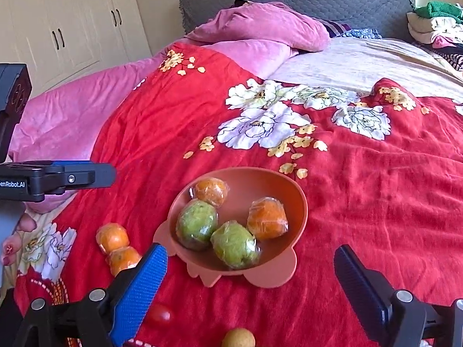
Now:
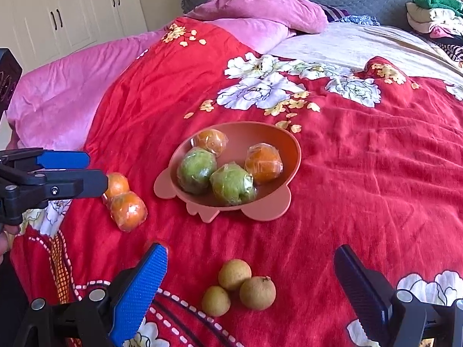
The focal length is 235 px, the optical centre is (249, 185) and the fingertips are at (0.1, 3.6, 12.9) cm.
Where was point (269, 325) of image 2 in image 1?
out of view
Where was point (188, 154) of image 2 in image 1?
[187, 208]
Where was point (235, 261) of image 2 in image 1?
[238, 331]
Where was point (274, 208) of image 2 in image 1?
[278, 275]
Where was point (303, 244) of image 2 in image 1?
[309, 313]
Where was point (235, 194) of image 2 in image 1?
[237, 260]
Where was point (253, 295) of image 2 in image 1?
out of view
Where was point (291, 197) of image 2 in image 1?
[297, 260]
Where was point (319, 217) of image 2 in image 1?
[326, 283]
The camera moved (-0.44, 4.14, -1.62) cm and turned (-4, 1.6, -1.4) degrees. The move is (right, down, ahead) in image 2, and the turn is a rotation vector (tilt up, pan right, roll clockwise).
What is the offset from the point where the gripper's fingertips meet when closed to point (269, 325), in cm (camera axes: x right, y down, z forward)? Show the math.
Same point in image 1: out of view, so can't triangulate
Depth ≈ 14.5 cm
Right of the camera ≈ 1.4 cm
Down from the camera ≈ 9.9 cm
From the fingertips = (right, down, depth) - fingertips = (1.4, 9.9, 14.5) - (0.1, 3.6, 12.9) = (1.3, 6.3, 1.6) cm
Between the fingers? no
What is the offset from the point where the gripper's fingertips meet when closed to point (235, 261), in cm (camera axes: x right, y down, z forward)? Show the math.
Same point in image 1: (238, 331)
Lens distortion: too large to triangulate
Depth ≈ 17.7 cm
Right of the camera ≈ -1.1 cm
Down from the camera ≈ 6.0 cm
From the fingertips = (right, down, depth) - fingertips = (-1.1, 6.0, 17.7) - (0.1, 3.6, 12.9) = (-1.2, 2.4, 4.8) cm
Between the fingers? no
